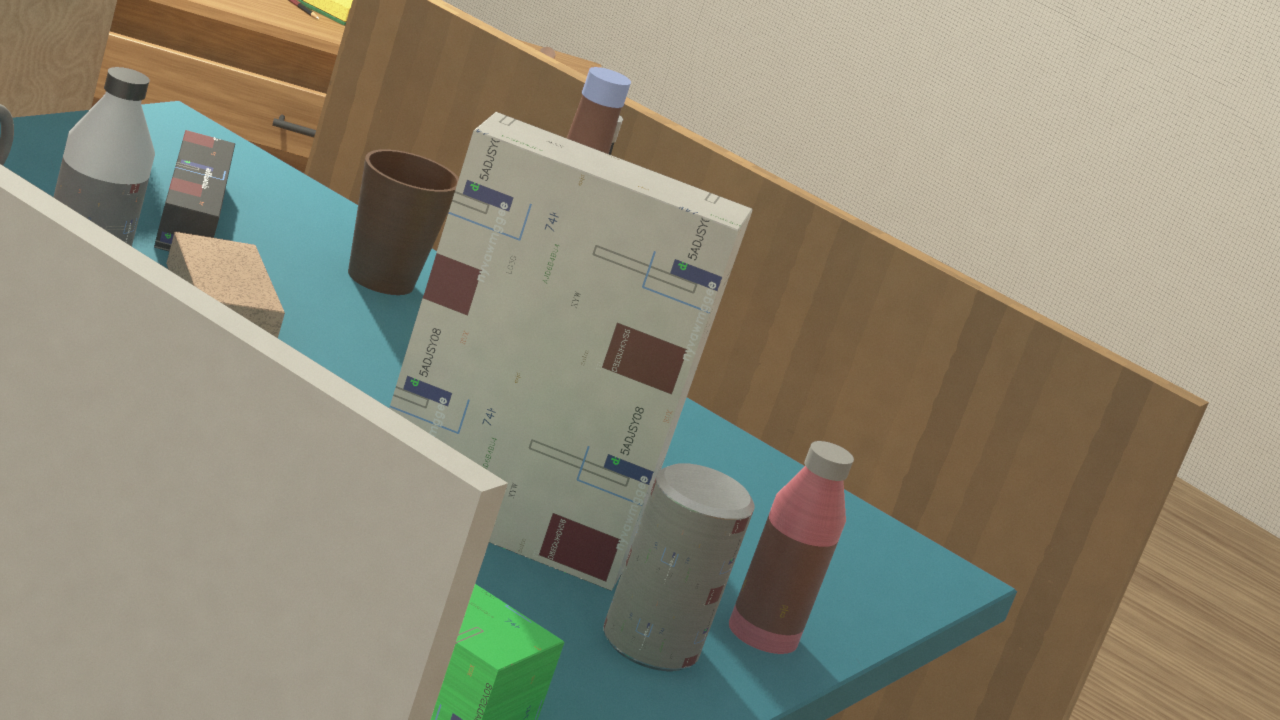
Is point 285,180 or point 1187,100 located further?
point 1187,100

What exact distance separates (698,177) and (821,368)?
20.8cm

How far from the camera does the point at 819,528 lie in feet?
5.43

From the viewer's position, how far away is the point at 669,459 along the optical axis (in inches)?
75.84

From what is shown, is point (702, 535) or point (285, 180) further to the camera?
point (285, 180)

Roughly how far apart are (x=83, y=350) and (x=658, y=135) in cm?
109.2

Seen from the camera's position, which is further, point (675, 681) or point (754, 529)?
point (754, 529)

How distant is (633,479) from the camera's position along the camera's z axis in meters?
1.67

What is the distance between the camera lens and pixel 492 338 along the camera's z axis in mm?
1661

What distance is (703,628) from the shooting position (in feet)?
5.31

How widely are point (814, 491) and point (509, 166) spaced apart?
29.3cm

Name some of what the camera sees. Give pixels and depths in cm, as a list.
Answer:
- bottle (793, 553): 166.4 cm
- box (228, 277): 190.6 cm

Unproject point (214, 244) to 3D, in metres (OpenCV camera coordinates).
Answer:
(-0.331, -0.090, 1.955)

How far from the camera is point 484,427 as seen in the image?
1683mm

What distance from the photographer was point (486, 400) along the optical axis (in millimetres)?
1676

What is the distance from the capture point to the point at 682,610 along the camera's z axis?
5.253 ft

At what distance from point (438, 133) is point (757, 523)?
28.21 inches

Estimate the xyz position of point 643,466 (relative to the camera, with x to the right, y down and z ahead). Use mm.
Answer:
(2, 71, 1667)
